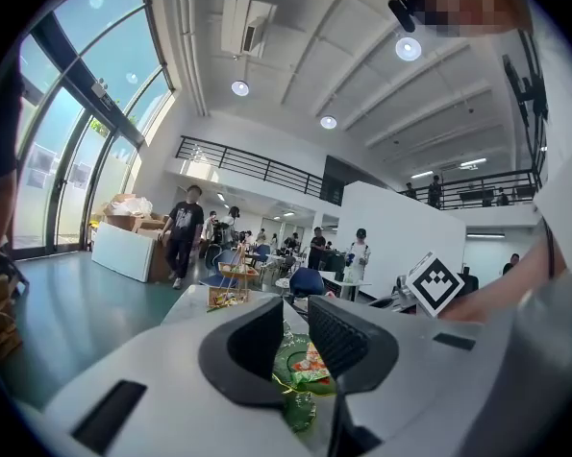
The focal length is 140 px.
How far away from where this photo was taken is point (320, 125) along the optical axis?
5.088m

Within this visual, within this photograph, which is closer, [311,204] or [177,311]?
[177,311]

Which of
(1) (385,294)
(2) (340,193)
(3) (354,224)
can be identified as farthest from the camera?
(2) (340,193)

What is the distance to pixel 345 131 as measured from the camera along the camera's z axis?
17.632 ft

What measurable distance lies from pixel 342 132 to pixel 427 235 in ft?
17.696

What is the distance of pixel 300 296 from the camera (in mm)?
1658

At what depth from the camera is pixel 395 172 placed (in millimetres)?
6470

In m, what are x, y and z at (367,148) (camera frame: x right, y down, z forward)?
(3.867, -3.861, 5.823)

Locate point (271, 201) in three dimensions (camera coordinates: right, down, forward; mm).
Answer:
(-500, -949, 4950)

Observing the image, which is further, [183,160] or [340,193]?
[340,193]

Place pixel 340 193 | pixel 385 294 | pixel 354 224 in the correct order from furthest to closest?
pixel 340 193
pixel 354 224
pixel 385 294

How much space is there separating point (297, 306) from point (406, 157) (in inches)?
320.08

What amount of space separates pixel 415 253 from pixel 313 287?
8.523 feet

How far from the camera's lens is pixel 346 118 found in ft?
15.473

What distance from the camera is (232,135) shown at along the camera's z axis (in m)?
4.242

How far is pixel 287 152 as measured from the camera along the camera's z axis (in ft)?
15.939

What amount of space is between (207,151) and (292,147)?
2.942 m

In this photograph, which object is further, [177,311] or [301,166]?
[301,166]

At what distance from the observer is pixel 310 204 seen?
499.4cm

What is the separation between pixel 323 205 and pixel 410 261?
335.1 cm

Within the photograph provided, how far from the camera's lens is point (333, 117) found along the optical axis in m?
3.692

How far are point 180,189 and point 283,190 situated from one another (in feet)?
13.034

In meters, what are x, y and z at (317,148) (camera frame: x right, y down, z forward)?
(1.220, -3.156, 5.177)
